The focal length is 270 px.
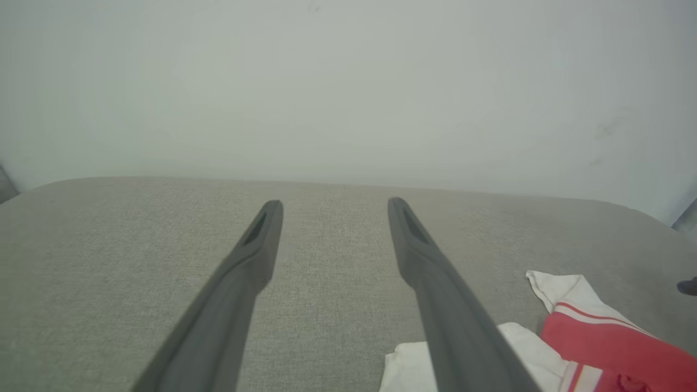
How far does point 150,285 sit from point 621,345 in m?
0.399

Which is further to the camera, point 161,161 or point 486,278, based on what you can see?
point 161,161

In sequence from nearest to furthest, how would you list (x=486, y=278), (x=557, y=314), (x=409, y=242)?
(x=409, y=242) < (x=557, y=314) < (x=486, y=278)

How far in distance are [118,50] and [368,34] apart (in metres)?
0.434

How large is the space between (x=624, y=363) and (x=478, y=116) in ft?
1.603

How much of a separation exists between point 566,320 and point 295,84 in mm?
510

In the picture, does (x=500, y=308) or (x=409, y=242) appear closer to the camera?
(x=409, y=242)

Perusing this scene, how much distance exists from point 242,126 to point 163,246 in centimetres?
32.1

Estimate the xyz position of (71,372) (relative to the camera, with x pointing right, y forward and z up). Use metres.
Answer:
(-0.186, 0.168, -0.125)

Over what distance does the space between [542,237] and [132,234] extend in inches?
19.91

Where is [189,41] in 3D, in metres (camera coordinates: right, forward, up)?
(-0.270, 0.449, 0.254)

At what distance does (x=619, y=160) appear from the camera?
26.65 inches

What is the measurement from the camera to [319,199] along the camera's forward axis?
0.384 m

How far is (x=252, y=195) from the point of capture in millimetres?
380

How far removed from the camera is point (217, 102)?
0.506m

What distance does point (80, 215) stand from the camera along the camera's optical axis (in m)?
0.305

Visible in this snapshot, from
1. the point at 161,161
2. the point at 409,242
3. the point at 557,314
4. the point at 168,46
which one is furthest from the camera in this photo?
the point at 161,161

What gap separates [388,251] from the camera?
300 mm

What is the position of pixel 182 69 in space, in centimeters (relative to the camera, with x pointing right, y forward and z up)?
(-29.4, 47.0, 21.4)

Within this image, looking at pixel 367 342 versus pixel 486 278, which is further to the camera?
pixel 486 278

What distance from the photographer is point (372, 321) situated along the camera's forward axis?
0.225m

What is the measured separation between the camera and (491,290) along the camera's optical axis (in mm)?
267

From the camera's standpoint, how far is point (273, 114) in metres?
0.527
